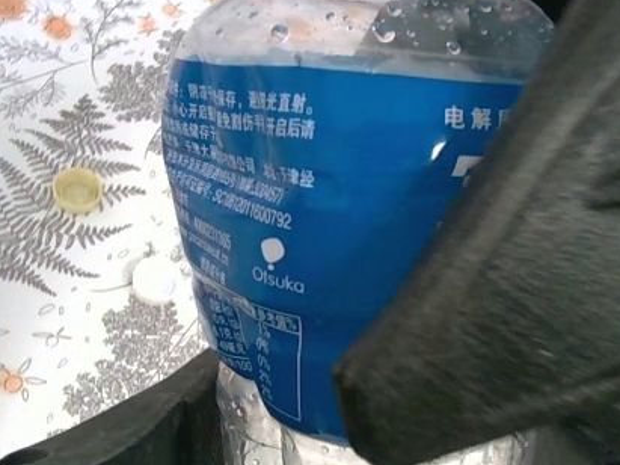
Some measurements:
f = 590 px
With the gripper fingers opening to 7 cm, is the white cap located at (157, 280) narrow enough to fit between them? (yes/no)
Yes
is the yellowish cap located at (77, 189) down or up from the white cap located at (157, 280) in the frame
Up
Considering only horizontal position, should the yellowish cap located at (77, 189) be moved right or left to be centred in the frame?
Right
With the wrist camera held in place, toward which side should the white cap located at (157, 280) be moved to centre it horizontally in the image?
Right
